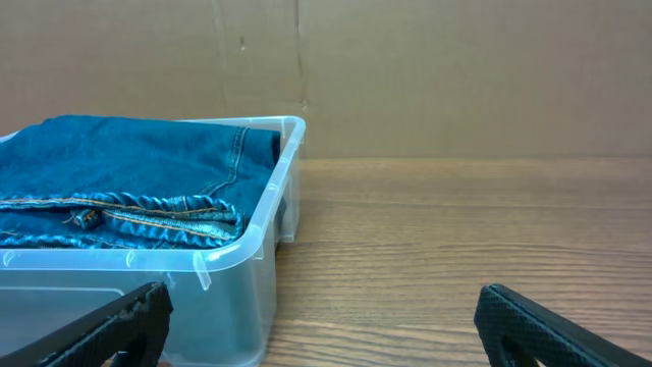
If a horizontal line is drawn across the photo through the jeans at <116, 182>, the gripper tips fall below it.
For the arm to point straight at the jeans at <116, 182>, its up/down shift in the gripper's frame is 0.050 meters down.
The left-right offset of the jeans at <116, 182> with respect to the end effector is 0.184 meters to the left.
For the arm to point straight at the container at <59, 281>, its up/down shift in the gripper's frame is 0.074 meters down.
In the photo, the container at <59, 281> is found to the left of the gripper.
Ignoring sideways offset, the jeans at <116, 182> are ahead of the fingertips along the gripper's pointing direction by 0.191 meters.
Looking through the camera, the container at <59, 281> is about 0.210 meters away.
